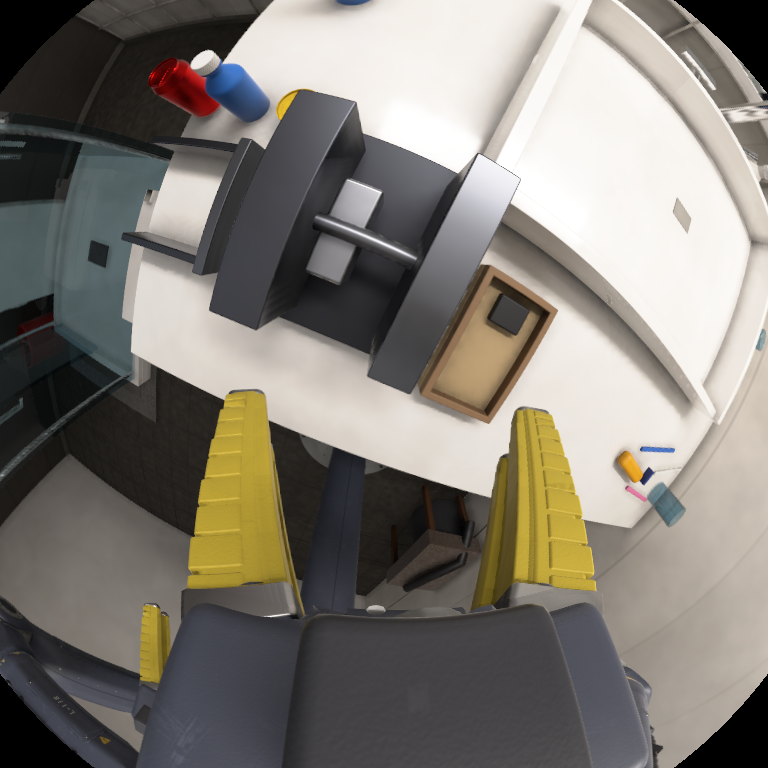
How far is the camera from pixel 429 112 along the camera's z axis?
24.2 cm

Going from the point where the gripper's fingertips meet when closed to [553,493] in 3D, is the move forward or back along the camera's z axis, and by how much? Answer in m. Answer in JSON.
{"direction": "back", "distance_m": 0.067}

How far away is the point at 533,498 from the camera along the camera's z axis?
77 millimetres

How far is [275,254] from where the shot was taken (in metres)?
0.191

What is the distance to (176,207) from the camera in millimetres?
281

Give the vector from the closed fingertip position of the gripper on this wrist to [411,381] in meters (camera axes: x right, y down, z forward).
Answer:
(0.019, -0.028, 0.089)

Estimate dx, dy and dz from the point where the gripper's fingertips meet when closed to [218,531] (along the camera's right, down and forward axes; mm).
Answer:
(-44, 10, -87)

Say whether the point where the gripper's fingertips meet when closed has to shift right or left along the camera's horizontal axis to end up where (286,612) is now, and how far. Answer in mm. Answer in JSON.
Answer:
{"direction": "left", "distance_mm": 22}

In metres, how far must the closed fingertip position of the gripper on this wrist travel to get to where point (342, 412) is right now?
0.276

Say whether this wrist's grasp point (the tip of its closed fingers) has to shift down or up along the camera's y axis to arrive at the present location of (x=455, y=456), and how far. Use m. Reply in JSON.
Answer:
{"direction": "down", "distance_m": 0.090}

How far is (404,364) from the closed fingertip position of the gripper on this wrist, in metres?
0.094

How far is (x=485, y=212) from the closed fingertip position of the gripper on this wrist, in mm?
170

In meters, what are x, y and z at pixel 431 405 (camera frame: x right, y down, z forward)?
(0.067, 0.031, 0.407)

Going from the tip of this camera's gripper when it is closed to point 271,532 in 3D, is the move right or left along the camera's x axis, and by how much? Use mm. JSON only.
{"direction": "left", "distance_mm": 31}

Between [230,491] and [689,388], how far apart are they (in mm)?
681

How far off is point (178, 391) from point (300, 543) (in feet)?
4.440

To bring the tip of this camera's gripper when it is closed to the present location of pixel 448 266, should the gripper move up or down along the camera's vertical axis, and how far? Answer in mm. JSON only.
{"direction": "up", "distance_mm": 112}

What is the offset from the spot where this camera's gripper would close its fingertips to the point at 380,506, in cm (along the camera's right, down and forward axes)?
(-2.4, 71.8, 151.2)

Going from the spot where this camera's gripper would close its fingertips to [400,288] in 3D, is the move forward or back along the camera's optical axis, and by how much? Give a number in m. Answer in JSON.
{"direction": "forward", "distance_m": 0.115}

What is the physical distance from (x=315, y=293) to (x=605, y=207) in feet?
1.377
